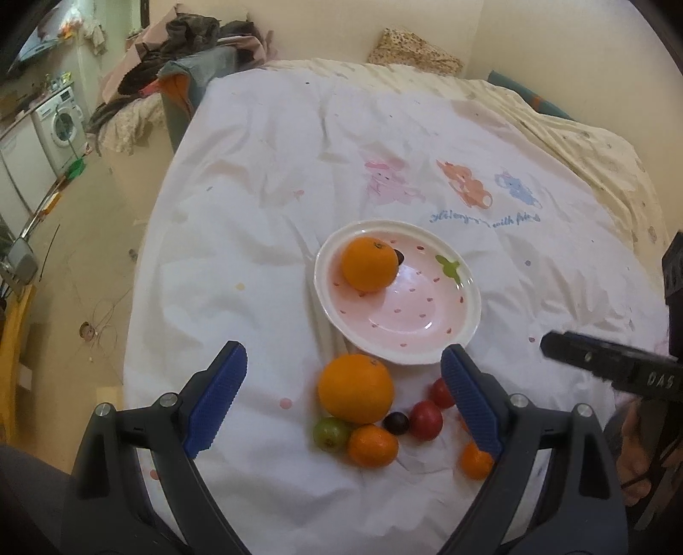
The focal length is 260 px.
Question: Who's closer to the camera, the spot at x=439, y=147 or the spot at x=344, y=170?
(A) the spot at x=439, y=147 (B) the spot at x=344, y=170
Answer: B

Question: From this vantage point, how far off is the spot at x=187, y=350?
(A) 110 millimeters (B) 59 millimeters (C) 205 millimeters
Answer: C

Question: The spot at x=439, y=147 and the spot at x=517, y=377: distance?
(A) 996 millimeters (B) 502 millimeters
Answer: B

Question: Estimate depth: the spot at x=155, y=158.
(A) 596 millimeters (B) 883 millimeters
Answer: A

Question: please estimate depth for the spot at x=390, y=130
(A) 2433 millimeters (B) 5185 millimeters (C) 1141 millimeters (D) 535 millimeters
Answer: D

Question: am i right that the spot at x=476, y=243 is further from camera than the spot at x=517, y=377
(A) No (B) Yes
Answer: B

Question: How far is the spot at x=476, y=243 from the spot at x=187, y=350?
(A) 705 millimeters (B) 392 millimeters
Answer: B

